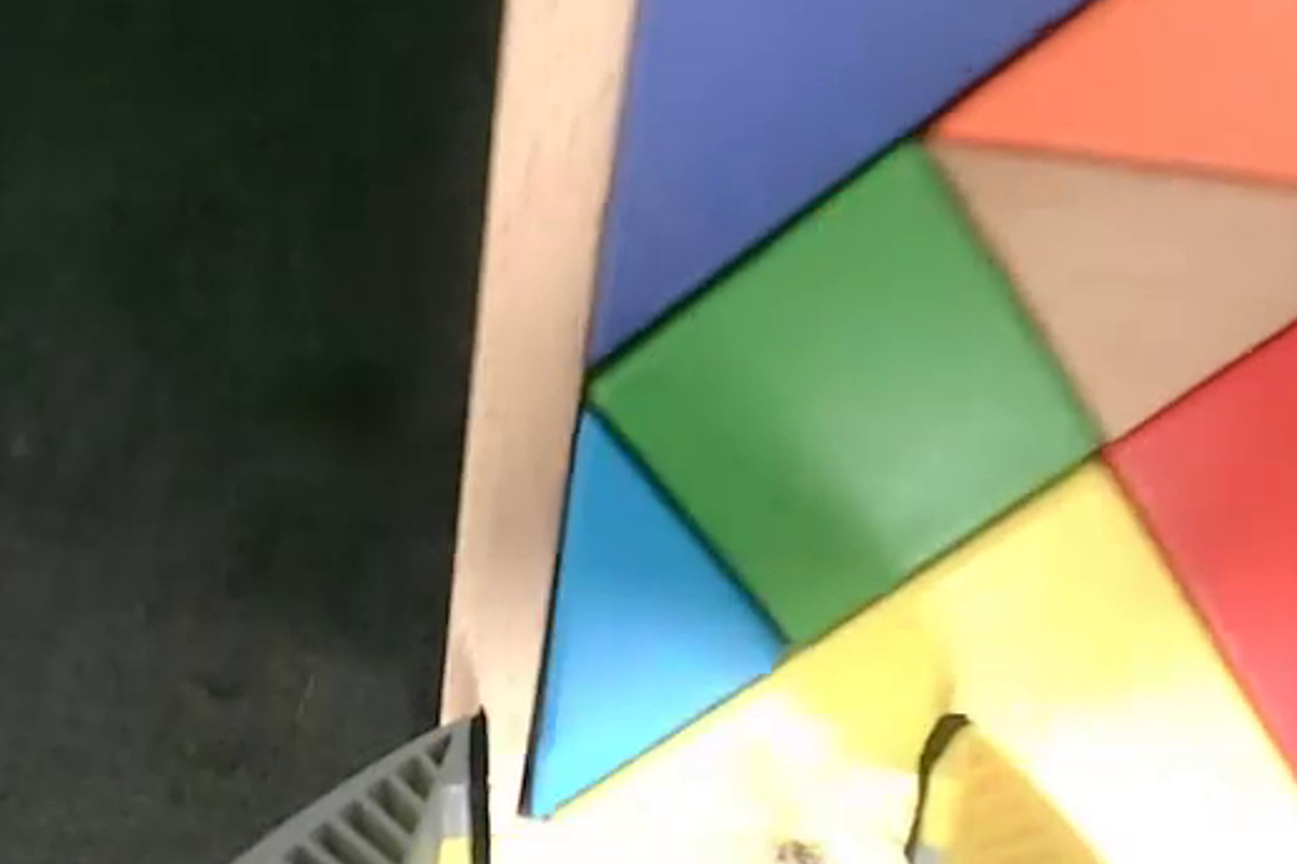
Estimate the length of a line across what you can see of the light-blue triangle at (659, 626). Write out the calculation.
True span ≈ 2.4 cm
Edges: (552, 611), (784, 645)
Span in pixels = sqrt((784 - 552)^2 + (645 - 611)^2) = 234 px
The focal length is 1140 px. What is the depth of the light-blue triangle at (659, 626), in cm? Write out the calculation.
Distance = focal length * true span / span in pixels = 1140 * 2.4 / 234 = 11.7 cm
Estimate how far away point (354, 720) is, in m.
0.129
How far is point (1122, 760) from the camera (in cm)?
12.5
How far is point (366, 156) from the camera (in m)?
0.101
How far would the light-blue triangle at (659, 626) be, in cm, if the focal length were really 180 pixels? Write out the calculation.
Distance = focal length * true span / span in pixels = 180 * 2.4 / 234 = 1.8 cm
